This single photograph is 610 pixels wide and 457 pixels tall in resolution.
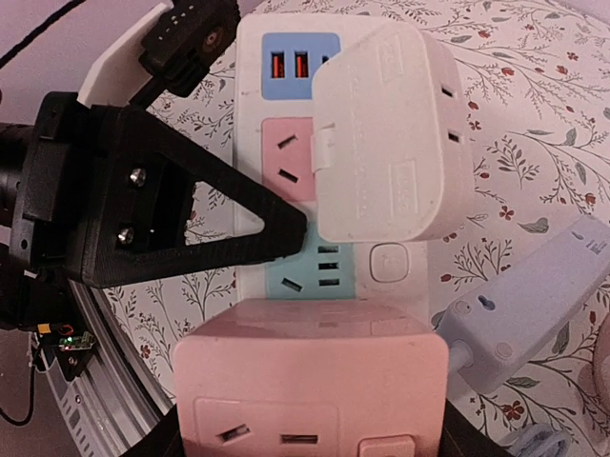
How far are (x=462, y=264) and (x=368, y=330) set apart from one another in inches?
7.52

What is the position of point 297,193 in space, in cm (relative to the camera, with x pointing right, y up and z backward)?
(-0.3, 1.3, -12.4)

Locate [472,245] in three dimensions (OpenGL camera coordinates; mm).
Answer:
(129, -14, -230)

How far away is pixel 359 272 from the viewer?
0.408 ft

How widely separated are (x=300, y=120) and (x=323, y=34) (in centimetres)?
4.4

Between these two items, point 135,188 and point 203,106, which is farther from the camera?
point 203,106

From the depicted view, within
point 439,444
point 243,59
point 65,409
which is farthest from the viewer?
point 65,409

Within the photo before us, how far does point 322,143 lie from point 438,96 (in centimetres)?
4.8

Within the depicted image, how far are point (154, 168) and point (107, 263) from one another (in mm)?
38

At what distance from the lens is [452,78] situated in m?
0.079

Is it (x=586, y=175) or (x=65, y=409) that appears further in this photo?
(x=65, y=409)

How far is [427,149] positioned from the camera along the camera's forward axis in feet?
0.245

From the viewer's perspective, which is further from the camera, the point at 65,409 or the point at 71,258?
the point at 65,409

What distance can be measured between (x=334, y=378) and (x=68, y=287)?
433 millimetres

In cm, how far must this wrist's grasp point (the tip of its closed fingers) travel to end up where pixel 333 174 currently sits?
7.2

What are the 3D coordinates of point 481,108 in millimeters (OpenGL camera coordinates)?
(172, 117, -273)

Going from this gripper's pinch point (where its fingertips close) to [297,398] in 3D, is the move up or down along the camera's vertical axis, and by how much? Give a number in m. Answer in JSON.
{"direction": "up", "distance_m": 0.018}

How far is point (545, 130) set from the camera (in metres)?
0.243

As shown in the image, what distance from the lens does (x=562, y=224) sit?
0.686ft

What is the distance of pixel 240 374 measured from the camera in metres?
0.061

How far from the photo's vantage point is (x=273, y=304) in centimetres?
11.1

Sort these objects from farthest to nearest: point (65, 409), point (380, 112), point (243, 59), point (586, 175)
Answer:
point (65, 409)
point (586, 175)
point (243, 59)
point (380, 112)

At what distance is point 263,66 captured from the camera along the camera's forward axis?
126 mm

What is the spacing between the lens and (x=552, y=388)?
16.7cm

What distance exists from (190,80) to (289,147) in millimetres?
67

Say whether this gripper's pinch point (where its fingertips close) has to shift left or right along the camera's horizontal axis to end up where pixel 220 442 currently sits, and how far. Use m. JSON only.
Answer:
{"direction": "left", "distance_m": 0.020}

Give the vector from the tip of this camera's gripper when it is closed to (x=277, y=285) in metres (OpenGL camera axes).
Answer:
(-0.012, 0.030, -0.030)
